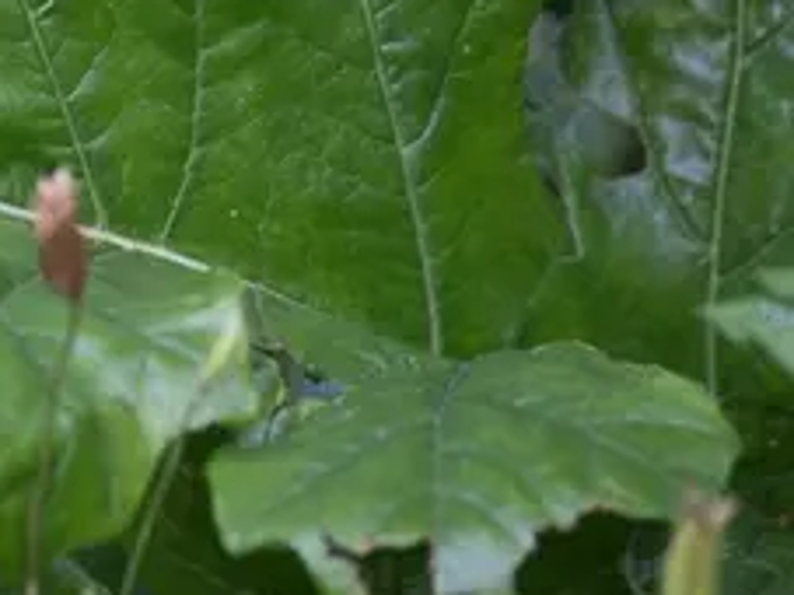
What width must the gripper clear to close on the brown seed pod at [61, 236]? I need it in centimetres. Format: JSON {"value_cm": 0.7}
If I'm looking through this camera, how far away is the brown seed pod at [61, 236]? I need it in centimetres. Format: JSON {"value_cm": 55.3}
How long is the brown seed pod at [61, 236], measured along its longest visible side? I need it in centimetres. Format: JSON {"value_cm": 1.8}
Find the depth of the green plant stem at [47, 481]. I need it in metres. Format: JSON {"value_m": 0.584}
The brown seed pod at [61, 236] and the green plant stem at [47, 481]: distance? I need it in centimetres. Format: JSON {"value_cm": 5.0}
